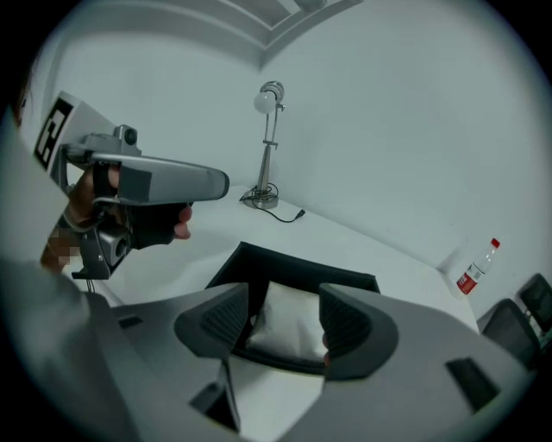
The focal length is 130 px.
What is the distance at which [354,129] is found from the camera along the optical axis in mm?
371

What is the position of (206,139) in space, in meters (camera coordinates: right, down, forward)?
(-0.335, -0.376, 0.507)

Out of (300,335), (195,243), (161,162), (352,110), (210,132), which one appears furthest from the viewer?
(210,132)

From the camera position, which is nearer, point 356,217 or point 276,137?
point 356,217

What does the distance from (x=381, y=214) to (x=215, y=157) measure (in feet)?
2.541

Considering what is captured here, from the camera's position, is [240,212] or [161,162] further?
[240,212]

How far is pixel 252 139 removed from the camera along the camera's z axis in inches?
25.84

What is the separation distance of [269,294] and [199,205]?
43.9 centimetres

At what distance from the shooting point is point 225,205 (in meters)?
0.483

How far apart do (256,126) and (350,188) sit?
57.6cm

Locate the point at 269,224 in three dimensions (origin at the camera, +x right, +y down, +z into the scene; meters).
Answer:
(-0.029, 0.013, 0.422)

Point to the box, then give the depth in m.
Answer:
(293, 267), 0.170 m

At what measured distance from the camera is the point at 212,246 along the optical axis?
29.5 centimetres

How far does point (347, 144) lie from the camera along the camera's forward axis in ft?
1.329

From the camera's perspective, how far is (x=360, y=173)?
0.409 metres

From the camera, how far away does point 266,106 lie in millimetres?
221

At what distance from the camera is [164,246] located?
25.6 centimetres

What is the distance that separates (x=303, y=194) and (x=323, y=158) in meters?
0.179

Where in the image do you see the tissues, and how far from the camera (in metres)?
(289,324), 0.122 metres
